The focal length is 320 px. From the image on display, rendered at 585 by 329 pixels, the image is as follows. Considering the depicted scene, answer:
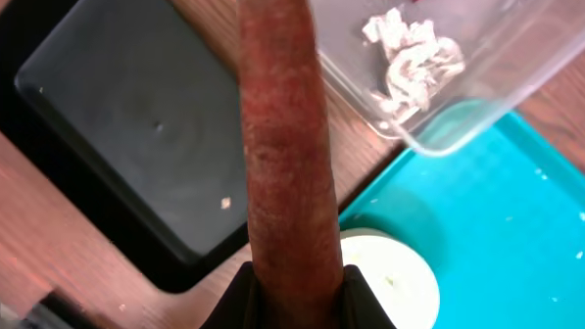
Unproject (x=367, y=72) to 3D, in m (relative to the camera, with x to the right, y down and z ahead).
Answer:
(0.066, -0.080, 0.277)

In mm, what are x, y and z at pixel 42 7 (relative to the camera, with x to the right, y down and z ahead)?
(-223, -140, 289)

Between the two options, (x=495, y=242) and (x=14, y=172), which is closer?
(x=495, y=242)

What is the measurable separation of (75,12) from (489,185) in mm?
405

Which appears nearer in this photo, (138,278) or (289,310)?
(289,310)

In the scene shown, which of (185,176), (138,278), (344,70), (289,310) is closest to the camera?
(289,310)

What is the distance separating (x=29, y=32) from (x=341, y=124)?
11.61 inches

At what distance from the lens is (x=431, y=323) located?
10.34 inches

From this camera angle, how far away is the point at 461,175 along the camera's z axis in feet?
0.939

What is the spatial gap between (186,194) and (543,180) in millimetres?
333

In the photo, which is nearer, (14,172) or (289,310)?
(289,310)

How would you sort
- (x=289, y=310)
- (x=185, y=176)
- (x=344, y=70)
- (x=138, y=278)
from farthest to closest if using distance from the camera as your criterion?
(x=138, y=278) → (x=185, y=176) → (x=344, y=70) → (x=289, y=310)

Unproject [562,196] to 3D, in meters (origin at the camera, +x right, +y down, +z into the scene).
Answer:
(0.248, 0.029, 0.282)

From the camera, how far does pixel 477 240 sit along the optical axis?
297mm

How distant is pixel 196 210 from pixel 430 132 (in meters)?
0.229

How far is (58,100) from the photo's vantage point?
0.304m

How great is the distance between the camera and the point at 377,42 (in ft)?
0.892

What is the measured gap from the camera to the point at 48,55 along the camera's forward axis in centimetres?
29.7

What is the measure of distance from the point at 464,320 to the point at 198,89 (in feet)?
1.133

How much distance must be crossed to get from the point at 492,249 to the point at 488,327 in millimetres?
86

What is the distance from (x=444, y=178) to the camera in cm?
28.8

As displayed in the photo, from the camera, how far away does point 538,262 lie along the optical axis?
0.296m

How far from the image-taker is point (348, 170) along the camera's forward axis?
0.977ft
